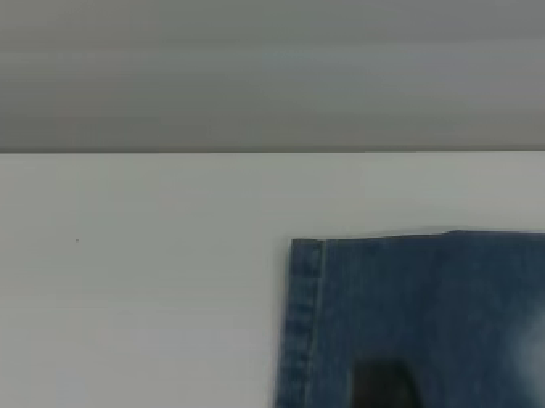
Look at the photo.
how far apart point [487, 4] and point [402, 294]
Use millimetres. Somewhere around 167 millimetres.
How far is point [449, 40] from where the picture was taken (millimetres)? Around 569 millimetres.
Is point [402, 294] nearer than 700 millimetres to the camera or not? yes
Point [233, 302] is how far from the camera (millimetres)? That's 519 millimetres.
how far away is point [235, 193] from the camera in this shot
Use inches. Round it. Roughly 22 inches from the viewpoint.
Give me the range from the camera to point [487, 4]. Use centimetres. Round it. The depth is 54 centimetres.
